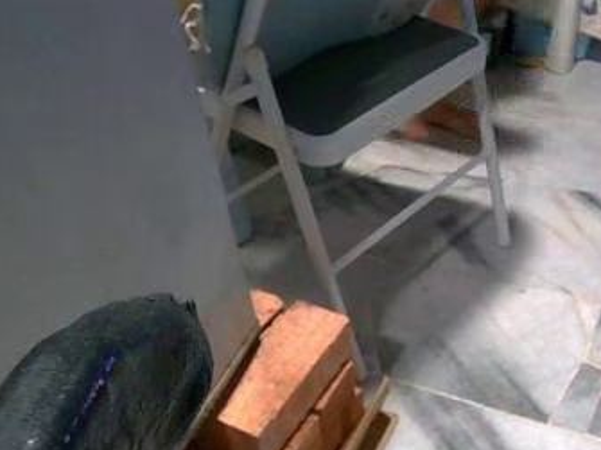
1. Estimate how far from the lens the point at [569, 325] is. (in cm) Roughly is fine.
111
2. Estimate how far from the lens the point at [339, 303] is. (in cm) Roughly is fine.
101
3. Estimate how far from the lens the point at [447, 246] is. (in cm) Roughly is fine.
131
